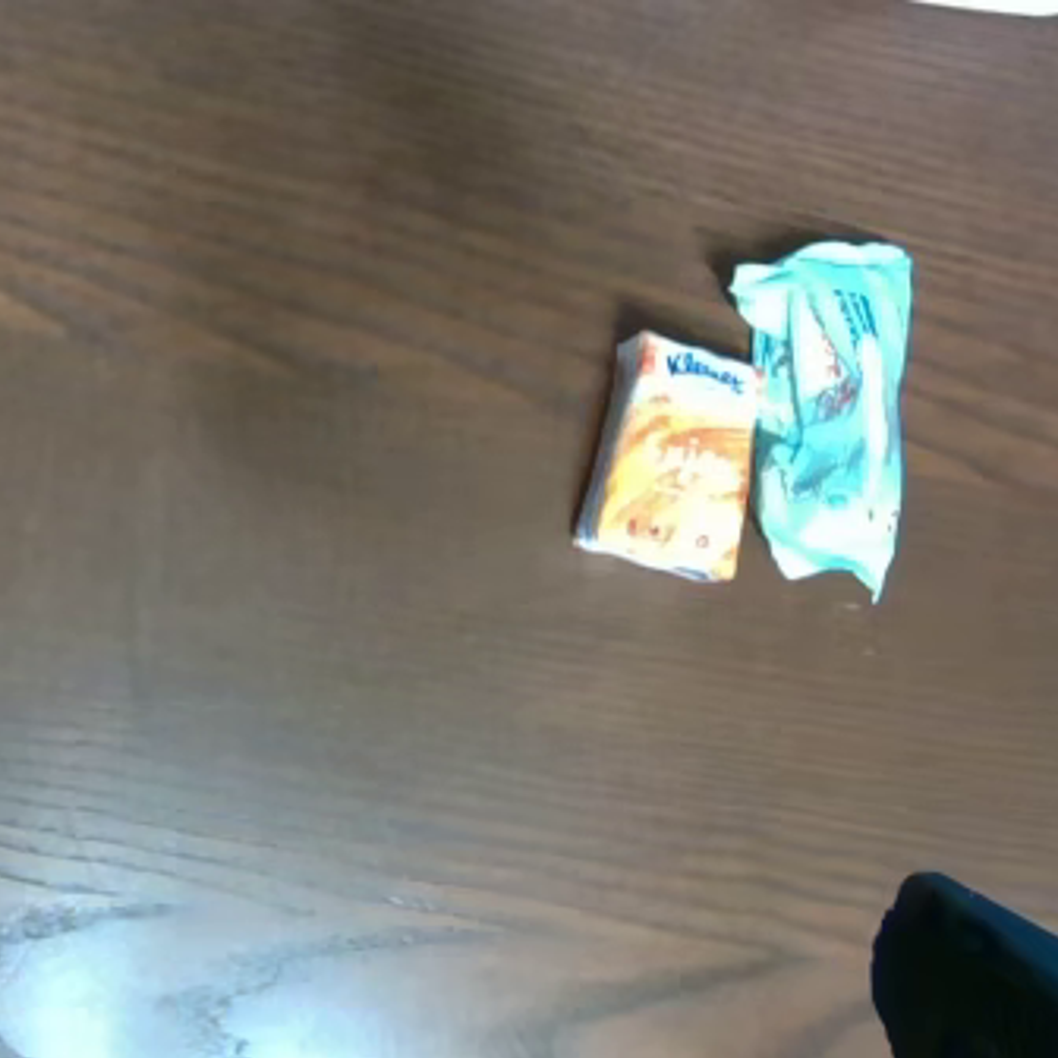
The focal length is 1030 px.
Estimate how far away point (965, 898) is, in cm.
8.5
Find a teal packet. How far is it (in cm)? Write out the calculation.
Pixel: (823, 300)
Edges: (821, 244), (821, 571)
Apparent size = 571 − 244 = 327 px
True size ≈ 11.2 cm
Depth = focal length × true size ÷ apparent size = 1030 × 11.2 ÷ 327 = 35.3 cm
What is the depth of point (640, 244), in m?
0.371
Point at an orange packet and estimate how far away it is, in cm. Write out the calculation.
Pixel: (669, 486)
Edges: (651, 566), (701, 351)
Apparent size = √((701 − 651)² + (566 − 351)²) = 221 px
True size ≈ 7.3 cm
Depth = focal length × true size ÷ apparent size = 1030 × 7.3 ÷ 221 = 34.0 cm
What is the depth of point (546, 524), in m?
0.361
